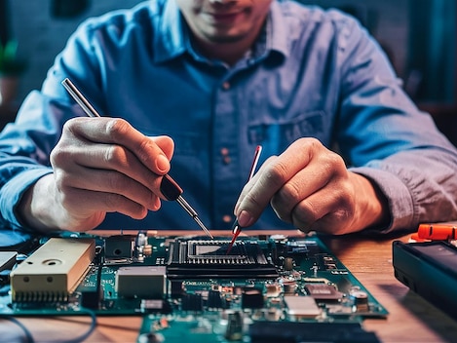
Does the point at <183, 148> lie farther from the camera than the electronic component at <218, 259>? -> yes
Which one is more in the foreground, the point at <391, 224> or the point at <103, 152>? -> the point at <103, 152>
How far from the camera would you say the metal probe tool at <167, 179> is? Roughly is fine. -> 28 inches
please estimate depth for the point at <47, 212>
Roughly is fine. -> 31 inches
